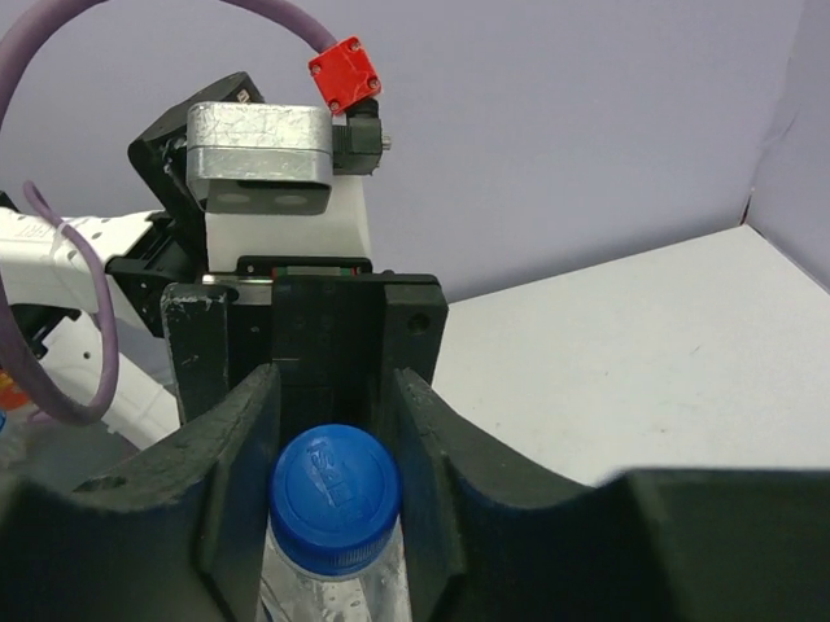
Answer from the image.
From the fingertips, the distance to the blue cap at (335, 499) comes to 1.6 inches.
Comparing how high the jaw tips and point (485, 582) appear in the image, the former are higher.
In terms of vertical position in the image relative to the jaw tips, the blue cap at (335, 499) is further down.
